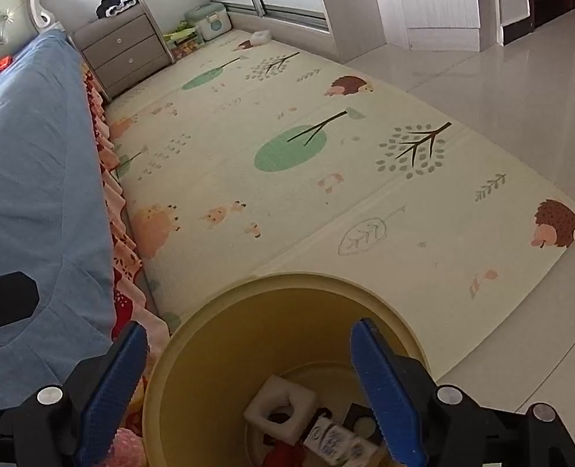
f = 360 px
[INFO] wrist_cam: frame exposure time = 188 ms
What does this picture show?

A gripper's dark fingers reach over a round tan container with a few small objects inside, beside a cream mat printed with trees and hedgehogs and a blue cloth-covered surface on the left.

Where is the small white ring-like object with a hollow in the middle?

It is in the round tan container.

Does the point at [281, 466] or pixel [128, 223] sit farther from the camera?

pixel [128, 223]

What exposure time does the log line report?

188 ms

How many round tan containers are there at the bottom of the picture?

There is one round tan container.

